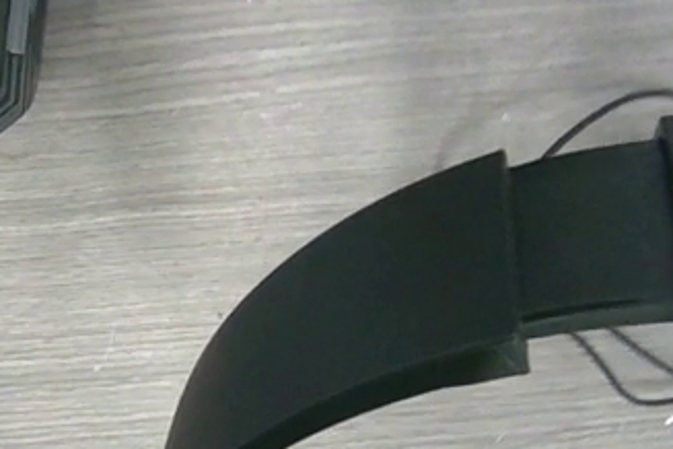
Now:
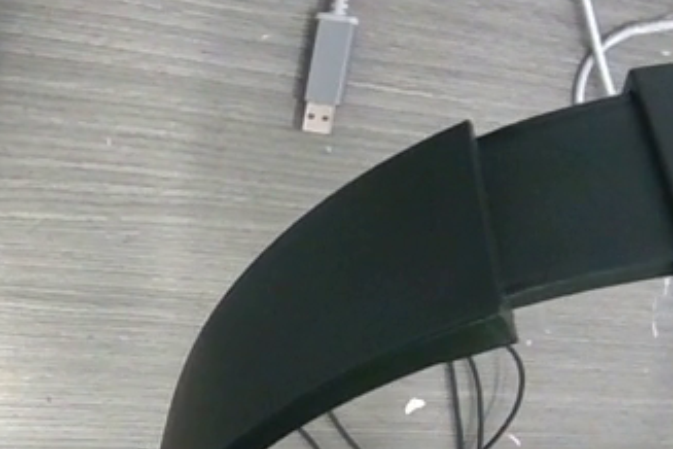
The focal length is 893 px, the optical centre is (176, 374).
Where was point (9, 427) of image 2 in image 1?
[179, 351]
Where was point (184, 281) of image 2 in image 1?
[364, 156]
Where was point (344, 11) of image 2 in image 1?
out of view
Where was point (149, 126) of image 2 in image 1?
out of view
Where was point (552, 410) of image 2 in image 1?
out of view
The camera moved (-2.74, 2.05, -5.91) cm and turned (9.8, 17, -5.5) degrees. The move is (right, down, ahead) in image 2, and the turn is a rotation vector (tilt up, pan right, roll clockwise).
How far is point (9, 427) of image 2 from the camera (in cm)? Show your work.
Same point in image 1: (179, 351)
Lens distortion: small
Corrected for the turn = (179, 351) rotated by (-9.8, -17, 5.5) degrees = (-101, 495)
Disparity in x = -101 - 9 = -110 px
Pixels from centre = -101 - 176 = -277 px
Depth = (focal length * move right - pixels from centre * move ahead) / disparity = (893 * (-2.74) - (-277) * (-5.91)) / (-110) = (-2446.82 - 1637.07) / (-110) = -4083.89 / (-110) = 37.1 cm
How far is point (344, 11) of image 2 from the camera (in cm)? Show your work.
Same point in image 1: out of view, so can't triangulate
Estimated depth ~ 35.9 cm
